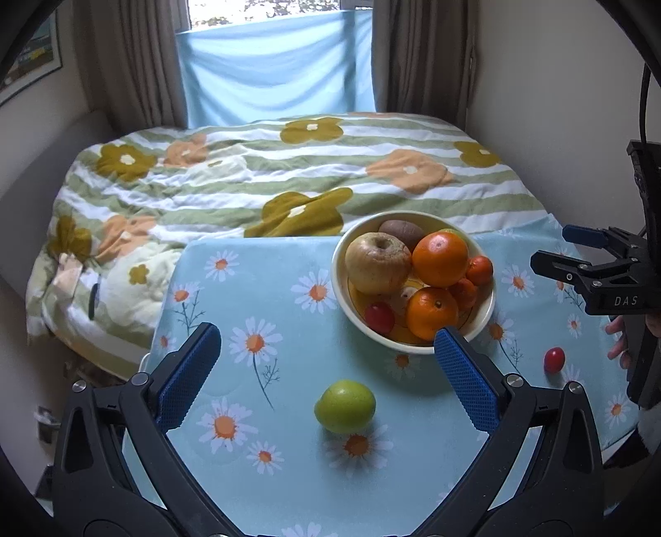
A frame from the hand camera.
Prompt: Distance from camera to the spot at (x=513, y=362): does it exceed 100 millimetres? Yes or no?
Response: Yes.

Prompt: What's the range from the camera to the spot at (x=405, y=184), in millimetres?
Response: Close to 714 millimetres.

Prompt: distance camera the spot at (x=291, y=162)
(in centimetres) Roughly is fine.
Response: The depth is 84 centimetres.

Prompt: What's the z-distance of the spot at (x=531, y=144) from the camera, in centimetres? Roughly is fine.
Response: Looks like 75 centimetres.

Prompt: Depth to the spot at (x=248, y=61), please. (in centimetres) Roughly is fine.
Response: Roughly 106 centimetres from the viewpoint.

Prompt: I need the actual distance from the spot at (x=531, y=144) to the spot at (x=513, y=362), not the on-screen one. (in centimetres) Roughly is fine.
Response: That's roughly 102 centimetres.

